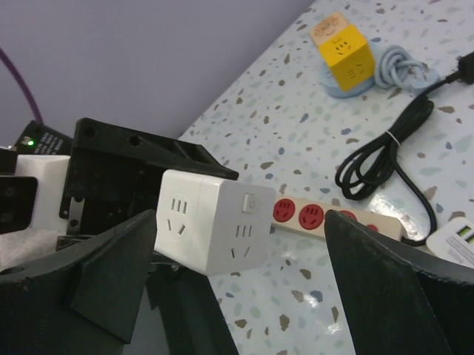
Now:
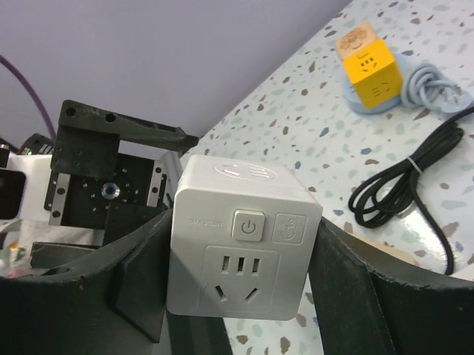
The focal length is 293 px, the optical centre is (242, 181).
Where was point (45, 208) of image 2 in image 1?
moved
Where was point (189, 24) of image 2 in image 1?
[164, 21]
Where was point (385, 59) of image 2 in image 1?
[358, 42]
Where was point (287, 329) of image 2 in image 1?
[285, 306]
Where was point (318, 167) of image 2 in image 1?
[302, 151]
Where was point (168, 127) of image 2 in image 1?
moved
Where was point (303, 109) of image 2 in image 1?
[281, 98]
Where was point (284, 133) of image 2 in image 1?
[265, 122]
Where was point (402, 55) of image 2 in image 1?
[371, 41]
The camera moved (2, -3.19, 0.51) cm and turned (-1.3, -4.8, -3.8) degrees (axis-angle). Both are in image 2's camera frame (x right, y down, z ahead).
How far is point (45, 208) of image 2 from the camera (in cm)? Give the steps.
In image 1: it moved, so can't triangulate
Depth ≈ 24.2 cm
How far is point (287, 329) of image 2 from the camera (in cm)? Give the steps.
In image 1: (285, 306)
Lens distortion: small
With the camera's turn undone = (285, 306) rotated by (1.3, 4.8, 3.8) degrees = (302, 303)
Shift in y = 303 - 329 = -26 px
Pixels from centre = 303 - 181 = 122 px
Depth = (focal length * move down - pixels from centre * move ahead) / shift = (293 * (-3.19) - 122 * 0.51) / (-26) = (-934.67 - 62.22) / (-26) = -996.89 / (-26) = 38.3 cm
